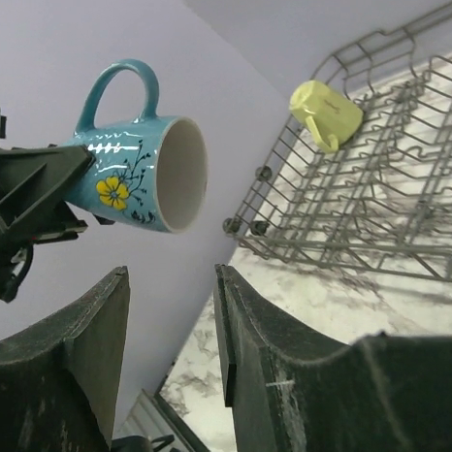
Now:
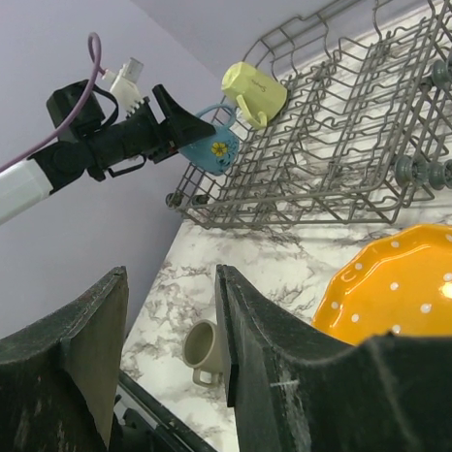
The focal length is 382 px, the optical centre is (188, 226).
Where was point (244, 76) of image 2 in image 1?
[317, 96]
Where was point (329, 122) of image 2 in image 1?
[415, 152]
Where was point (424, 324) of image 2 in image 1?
out of view
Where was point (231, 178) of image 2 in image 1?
[294, 205]
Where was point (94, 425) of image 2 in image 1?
on the gripper
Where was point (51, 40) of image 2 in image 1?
[113, 54]
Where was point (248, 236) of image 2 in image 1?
[314, 273]
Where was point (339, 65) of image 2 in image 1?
[427, 86]
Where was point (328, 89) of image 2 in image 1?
[413, 113]
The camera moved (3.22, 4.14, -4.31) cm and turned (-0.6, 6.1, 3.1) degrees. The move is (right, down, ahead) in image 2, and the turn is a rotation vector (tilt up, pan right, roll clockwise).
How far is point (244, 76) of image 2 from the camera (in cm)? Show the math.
Match in image 1: (317, 96)
Lens distortion: small
Without the rotation = (317, 96) rotated by (0.6, -6.1, -3.1) degrees = (266, 90)
Shift in x = 266 − 244 = 22 px
Pixels from centre = 266 − 188 = 78 px
Depth = (focal length × move right − pixels from centre × move ahead) / shift = (382 × 3.22 − 78 × (-4.31)) / 22 = (1230.04 − (-336.18)) / 22 = 1566.22 / 22 = 71.2 cm
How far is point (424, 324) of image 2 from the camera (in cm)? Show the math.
Match in image 1: out of view, so can't triangulate
Depth by eye ≈ 31.0 cm
